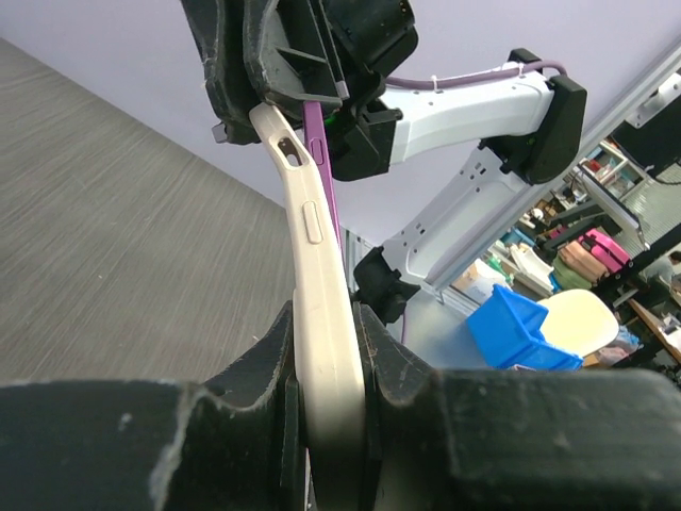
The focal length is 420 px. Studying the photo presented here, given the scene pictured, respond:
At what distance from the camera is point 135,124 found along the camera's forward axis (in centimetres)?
72.4

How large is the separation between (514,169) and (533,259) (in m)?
1.127

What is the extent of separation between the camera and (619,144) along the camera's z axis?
0.861 metres

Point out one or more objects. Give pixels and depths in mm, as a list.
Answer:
- cream phone case [320, 320]: 90 mm

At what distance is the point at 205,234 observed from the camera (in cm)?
62.4

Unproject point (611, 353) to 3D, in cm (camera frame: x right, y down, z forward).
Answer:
(202.4, 72.1, 310.4)

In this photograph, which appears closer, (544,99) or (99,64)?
(544,99)

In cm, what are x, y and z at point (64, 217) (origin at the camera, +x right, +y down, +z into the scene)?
(-32.7, -4.7, 48.8)

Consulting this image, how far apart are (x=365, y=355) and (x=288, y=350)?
0.018 meters

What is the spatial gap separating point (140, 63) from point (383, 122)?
58.5 centimetres

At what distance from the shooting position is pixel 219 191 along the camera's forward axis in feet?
2.414

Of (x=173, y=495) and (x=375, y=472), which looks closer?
(x=173, y=495)

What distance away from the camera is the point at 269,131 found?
0.510 feet

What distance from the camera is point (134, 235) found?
53.6cm

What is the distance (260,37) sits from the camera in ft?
0.516

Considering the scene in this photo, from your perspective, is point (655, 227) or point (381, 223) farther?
point (655, 227)

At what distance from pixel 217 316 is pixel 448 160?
54.5 cm

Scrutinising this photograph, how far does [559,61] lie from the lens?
717mm
